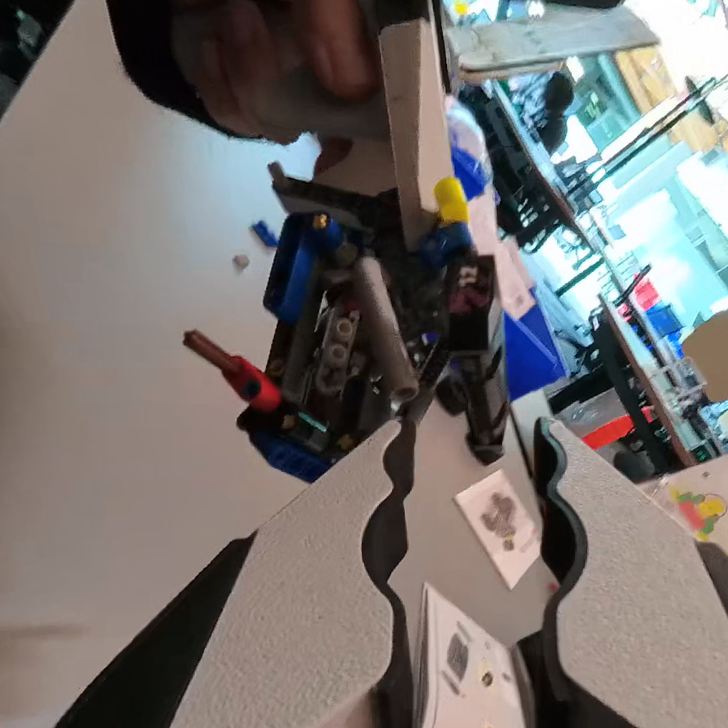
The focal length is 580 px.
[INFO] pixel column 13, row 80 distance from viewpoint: 57.4 in
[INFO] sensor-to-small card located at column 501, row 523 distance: 22.1 in
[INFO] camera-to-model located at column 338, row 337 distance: 6.2 in
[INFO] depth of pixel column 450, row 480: 21.4 in
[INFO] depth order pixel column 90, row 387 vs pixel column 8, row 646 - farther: pixel column 90, row 387
